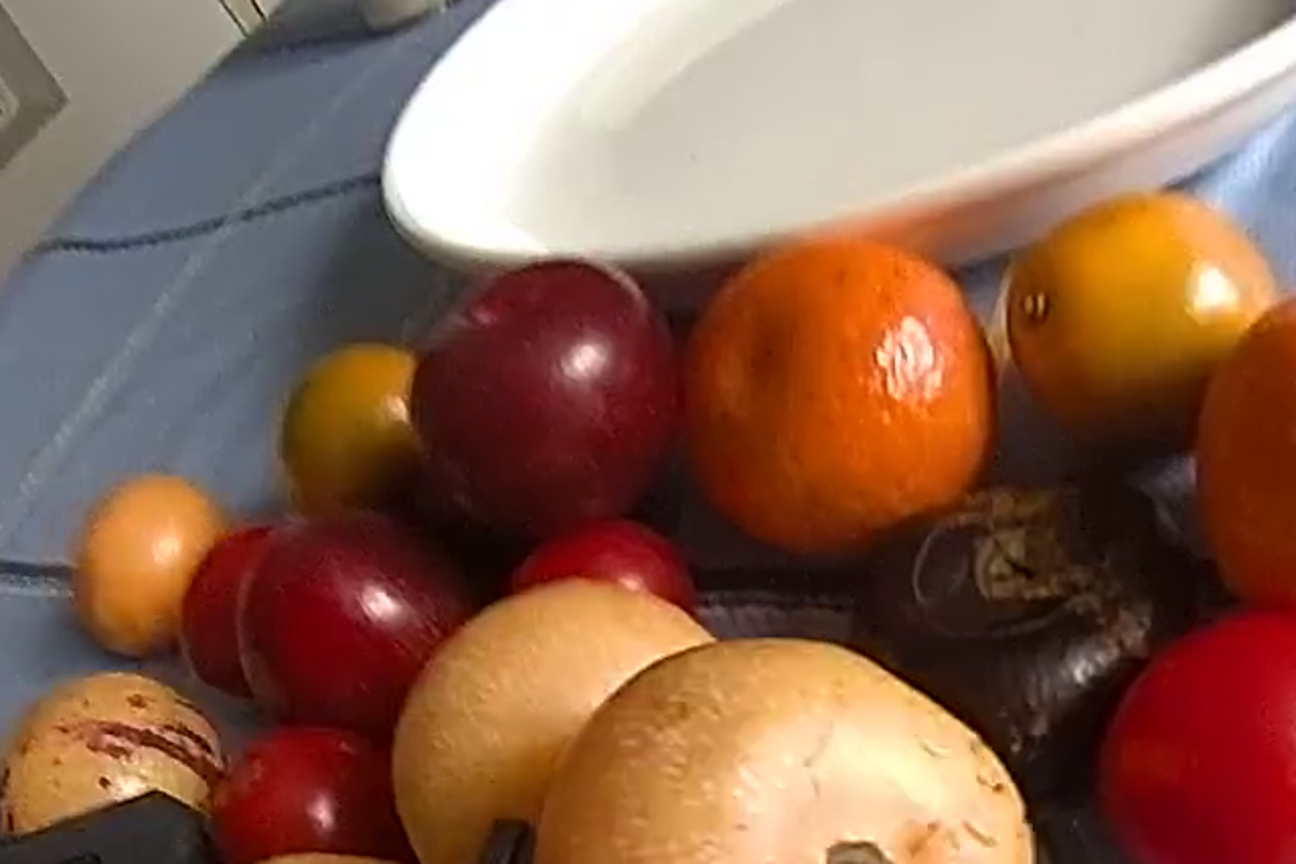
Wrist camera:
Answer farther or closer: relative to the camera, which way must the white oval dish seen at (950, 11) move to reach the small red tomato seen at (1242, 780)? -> closer
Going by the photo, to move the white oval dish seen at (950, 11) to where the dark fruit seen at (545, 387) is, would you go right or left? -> left
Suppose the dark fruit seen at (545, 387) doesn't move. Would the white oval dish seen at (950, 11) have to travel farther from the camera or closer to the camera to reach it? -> closer
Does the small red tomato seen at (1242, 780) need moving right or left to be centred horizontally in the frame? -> left
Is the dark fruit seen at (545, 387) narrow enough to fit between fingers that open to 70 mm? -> Yes.
